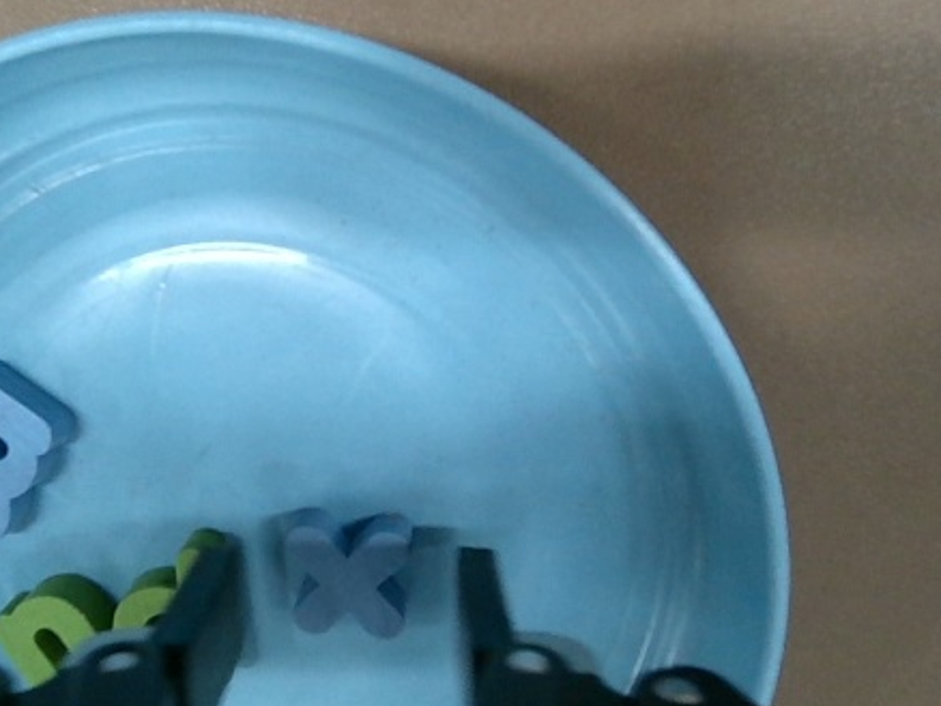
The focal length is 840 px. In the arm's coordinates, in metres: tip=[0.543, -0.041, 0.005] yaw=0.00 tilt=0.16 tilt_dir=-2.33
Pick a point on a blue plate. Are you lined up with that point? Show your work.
Blue plate: at (306, 273)
Spot straight below the gripper: (343, 623)
Gap right in the image ~ -0.006 m
Gap up in the image ~ 0.070 m
Image right, in the arm's axes = (cos(yaw), sin(yaw)) = (cos(0.00), sin(0.00)) = (1.000, 0.000)
Image up, in the arm's axes = (-sin(yaw), cos(yaw)) = (0.000, 1.000)
Move = gap right * image right + gap up * image up = -0.006 * (1.000, 0.000) + 0.070 * (0.000, 1.000) = (-0.006, 0.070) m
Target = tip + move = (0.543, -0.041) + (-0.006, 0.070) = (0.537, 0.029) m
Length of the move = sqrt((-0.006)**2 + 0.070**2) = 0.070 m
Lined up (within 0.02 m)? 0.070 >= 0.02, so no
